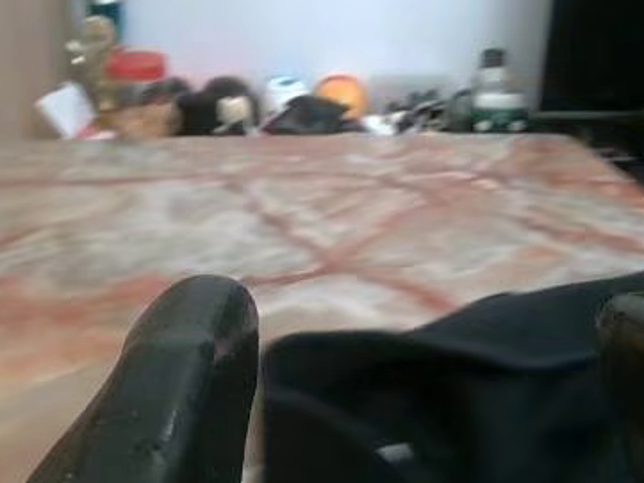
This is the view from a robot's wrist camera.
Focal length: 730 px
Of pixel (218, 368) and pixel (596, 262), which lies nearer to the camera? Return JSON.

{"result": "pixel (218, 368)"}

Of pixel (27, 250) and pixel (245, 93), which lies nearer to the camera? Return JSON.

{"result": "pixel (27, 250)"}

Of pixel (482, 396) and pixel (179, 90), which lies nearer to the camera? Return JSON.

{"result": "pixel (482, 396)"}

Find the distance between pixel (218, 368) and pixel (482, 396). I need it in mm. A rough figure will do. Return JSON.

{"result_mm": 100}

